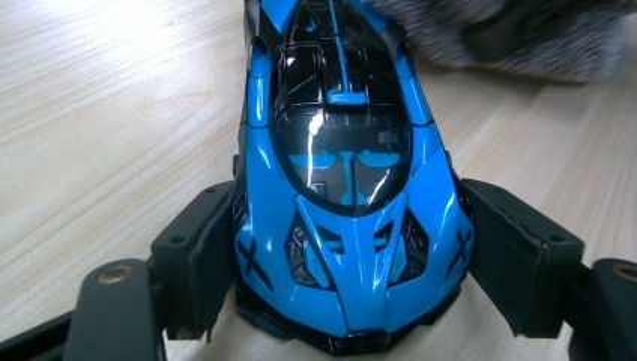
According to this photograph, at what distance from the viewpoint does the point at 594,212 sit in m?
0.127

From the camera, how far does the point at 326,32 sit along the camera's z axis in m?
0.098

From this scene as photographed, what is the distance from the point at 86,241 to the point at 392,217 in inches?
3.78

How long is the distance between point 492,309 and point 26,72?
202 mm

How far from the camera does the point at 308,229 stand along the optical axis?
0.078m

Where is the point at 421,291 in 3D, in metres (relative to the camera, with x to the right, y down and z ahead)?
(0.024, 0.026, 0.076)

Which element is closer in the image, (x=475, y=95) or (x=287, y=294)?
(x=287, y=294)

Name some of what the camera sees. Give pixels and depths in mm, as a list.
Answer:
- glossy blue car (349, 181): 83 mm

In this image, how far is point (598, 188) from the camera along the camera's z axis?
0.133 m

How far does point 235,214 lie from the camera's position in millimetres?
83

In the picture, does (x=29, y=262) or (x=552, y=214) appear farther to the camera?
(x=552, y=214)

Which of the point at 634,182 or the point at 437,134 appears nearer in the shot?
the point at 437,134

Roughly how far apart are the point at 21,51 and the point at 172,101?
0.241 ft

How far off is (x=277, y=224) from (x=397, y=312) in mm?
34

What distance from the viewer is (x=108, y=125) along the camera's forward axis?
5.01 inches

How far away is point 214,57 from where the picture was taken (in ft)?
0.499

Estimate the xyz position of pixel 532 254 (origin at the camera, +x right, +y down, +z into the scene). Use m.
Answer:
(0.042, 0.015, 0.064)

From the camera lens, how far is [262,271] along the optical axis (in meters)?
0.076
